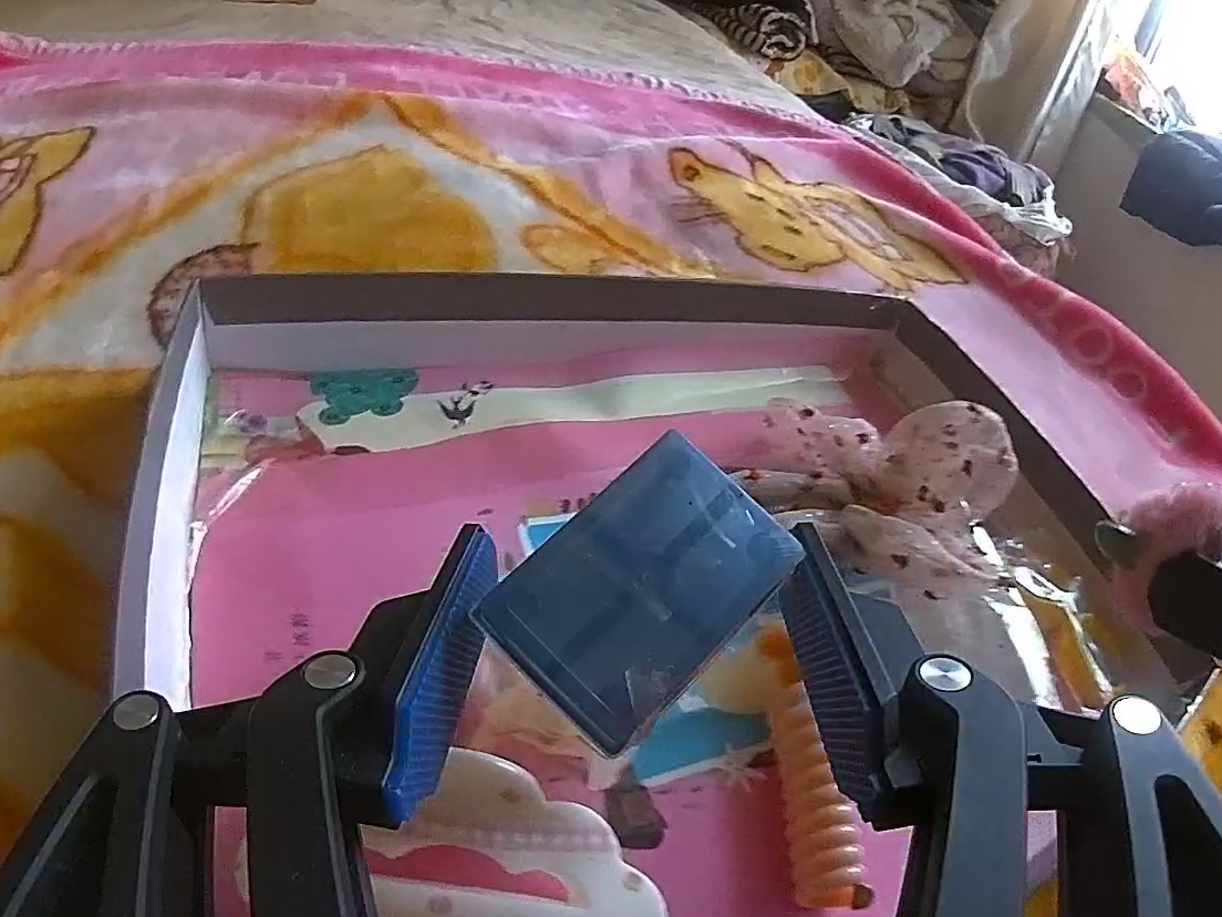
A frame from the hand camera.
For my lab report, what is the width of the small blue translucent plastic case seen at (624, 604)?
Roughly 3 centimeters.
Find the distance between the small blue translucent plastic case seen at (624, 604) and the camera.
Looks like 9 centimeters.
